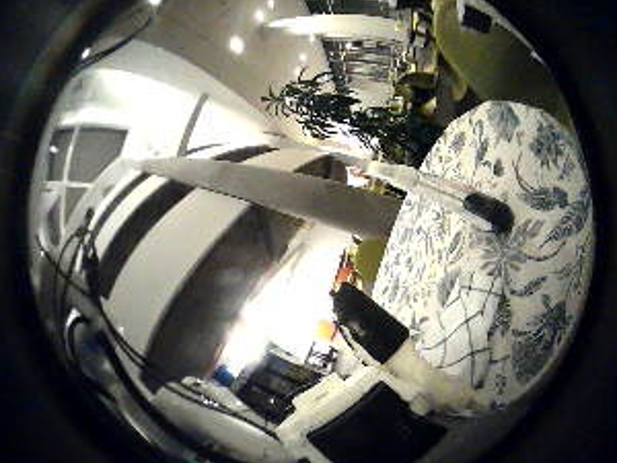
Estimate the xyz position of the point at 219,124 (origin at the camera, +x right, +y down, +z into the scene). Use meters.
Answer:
(-2.913, -3.421, 3.954)

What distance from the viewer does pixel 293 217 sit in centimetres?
348.1

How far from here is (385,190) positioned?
10.638 ft

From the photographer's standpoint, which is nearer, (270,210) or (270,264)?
(270,210)

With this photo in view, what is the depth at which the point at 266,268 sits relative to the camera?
3.485 m

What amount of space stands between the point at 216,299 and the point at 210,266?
699mm

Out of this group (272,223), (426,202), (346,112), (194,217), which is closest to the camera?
(426,202)

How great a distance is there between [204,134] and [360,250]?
530.6 cm

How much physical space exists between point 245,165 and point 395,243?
238.8cm

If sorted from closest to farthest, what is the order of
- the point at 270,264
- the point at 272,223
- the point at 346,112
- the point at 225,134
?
the point at 346,112 → the point at 272,223 → the point at 270,264 → the point at 225,134

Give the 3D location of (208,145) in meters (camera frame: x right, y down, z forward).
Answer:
(-3.184, -2.708, 4.017)

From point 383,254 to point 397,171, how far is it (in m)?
1.457

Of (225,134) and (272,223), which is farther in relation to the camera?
(225,134)

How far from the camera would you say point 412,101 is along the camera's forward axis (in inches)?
83.00

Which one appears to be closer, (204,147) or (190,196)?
(190,196)

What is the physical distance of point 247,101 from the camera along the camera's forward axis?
3152mm

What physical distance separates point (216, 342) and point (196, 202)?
2689mm

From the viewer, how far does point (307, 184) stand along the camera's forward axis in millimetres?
2012

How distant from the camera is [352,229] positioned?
6.366ft

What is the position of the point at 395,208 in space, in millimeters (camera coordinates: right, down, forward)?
(1056, -267, 1727)

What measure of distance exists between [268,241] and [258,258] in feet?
1.258

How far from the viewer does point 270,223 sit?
108.31 inches

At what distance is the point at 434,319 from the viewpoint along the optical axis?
239mm
